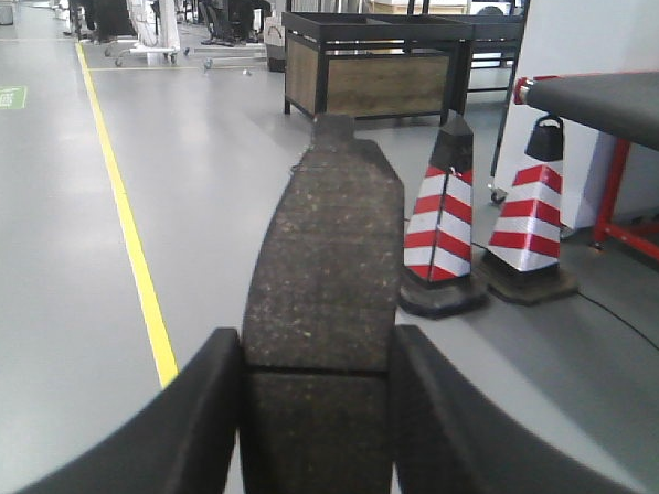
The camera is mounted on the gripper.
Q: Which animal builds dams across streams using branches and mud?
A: The beaver builds dams from branches and mud.
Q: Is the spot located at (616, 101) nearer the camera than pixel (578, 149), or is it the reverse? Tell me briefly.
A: Should be the spot located at (616, 101).
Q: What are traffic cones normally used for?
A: They are used to warn people of hazards or to mark off an area.
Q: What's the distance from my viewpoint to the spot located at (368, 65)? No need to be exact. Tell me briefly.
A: 359 cm.
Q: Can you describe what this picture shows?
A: A dark gripper reaches out over a smooth grey floor with a yellow line on the left, two red-and-white striped cones on the right, and a wooden-sided crate or cart with a dark frame in the background.
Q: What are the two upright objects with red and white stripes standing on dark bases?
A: They are safety cones.
